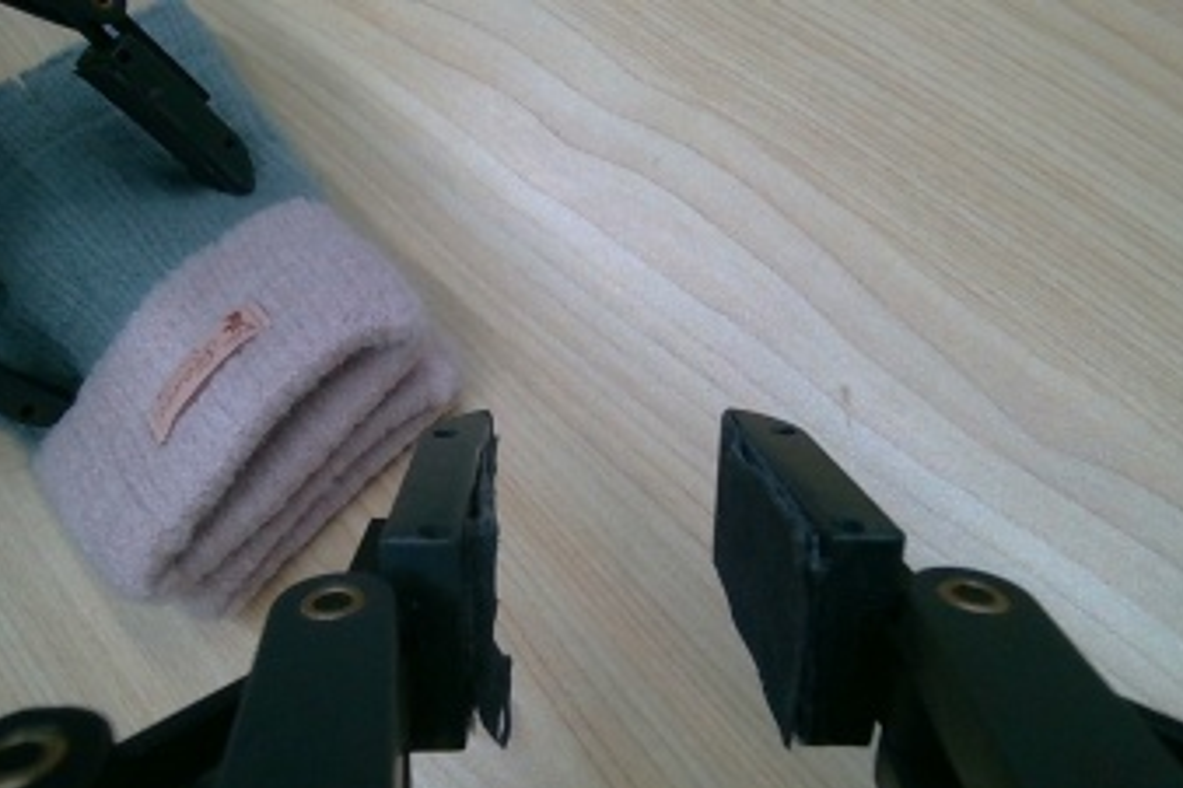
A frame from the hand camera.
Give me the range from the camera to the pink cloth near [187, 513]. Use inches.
5.5

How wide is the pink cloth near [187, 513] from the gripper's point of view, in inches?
2.3

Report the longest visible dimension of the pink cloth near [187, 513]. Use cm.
8.0

